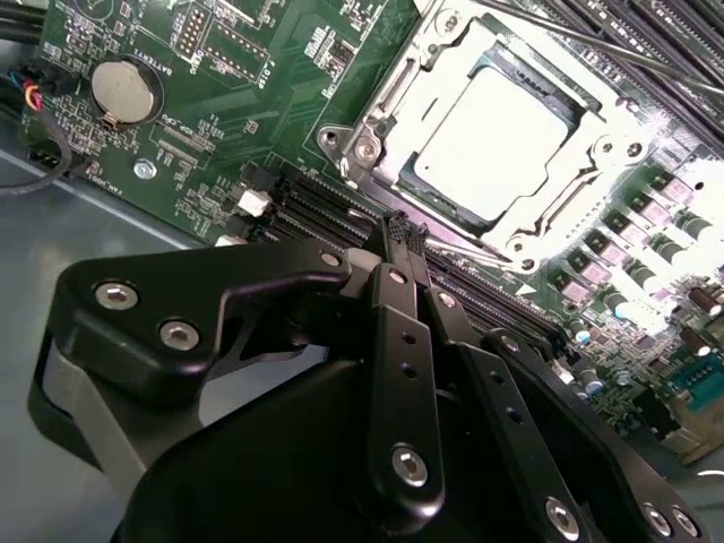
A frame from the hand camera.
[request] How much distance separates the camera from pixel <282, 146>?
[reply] 161mm
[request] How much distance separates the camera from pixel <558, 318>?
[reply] 197mm
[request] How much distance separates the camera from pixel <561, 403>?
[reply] 103mm
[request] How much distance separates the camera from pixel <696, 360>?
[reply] 207mm
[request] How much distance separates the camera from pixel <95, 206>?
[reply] 164mm
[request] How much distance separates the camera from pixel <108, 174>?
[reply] 166mm
